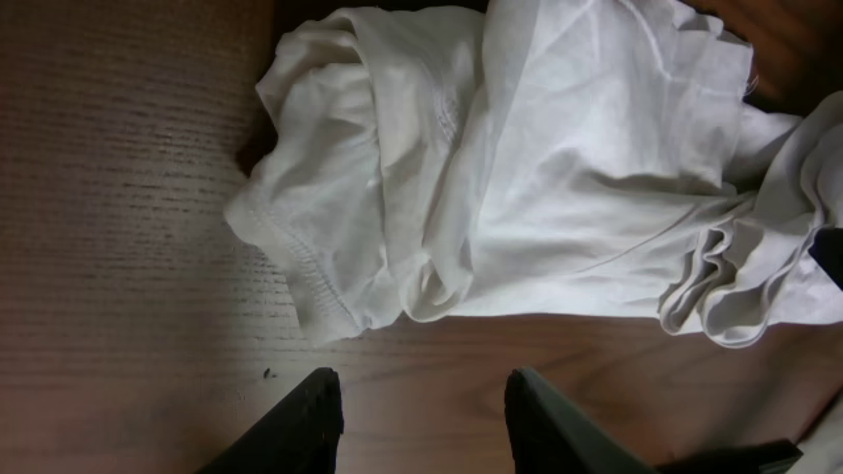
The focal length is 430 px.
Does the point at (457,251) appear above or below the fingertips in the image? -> The point at (457,251) appears above the fingertips in the image.
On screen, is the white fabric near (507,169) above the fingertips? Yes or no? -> Yes.
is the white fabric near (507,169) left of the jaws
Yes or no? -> No.
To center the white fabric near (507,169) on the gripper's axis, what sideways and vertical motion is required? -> It's 3.3 centimetres right and 2.3 centimetres up.
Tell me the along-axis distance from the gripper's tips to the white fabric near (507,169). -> About 9.0 centimetres, forward only.
